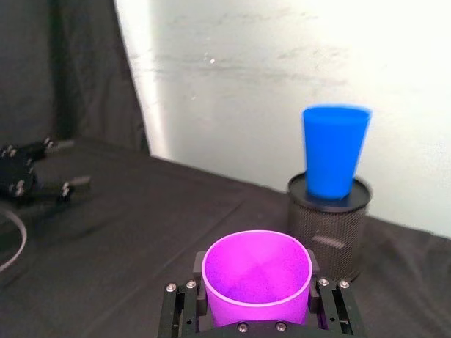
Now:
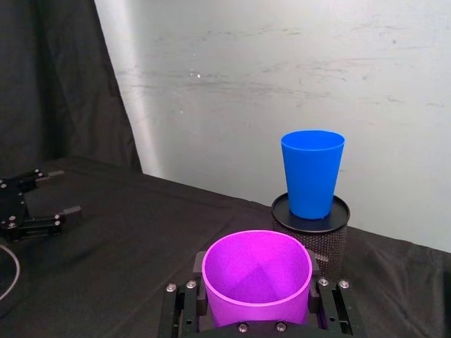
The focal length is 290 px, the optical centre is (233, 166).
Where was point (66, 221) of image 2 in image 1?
[75, 192]
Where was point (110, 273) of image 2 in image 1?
[116, 249]
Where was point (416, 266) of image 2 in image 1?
[437, 256]
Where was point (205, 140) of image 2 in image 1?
[216, 127]
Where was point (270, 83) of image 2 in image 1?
[286, 69]
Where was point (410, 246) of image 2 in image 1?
[429, 236]
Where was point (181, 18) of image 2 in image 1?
[197, 0]
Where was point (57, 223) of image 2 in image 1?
[66, 192]
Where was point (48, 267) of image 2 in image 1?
[54, 240]
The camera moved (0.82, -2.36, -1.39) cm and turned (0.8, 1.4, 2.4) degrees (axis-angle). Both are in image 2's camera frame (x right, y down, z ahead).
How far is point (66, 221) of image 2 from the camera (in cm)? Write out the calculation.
In image 1: (75, 192)
Lens distortion: small
Corrected for the turn = (75, 192) rotated by (-0.8, -1.4, -2.4) degrees = (67, 203)
Parallax in y = 203 - 221 = -18 px
Pixels from centre = 203 - 166 = 37 px
Depth = (focal length × move down - pixels from centre × move ahead) / parallax = (290 × (-2.36) - 37 × (-1.39)) / (-18) = (-684.4 - (-51.43)) / (-18) = -632.97 / (-18) = 35.2 cm
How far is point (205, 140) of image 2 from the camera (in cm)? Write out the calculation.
In image 1: (216, 127)
Lens distortion: small
Corrected for the turn = (216, 127) rotated by (-0.8, -1.4, -2.4) degrees = (207, 132)
Parallax in y = 132 - 140 = -8 px, too small to triangulate
Estimated depth ≈ 90.5 cm
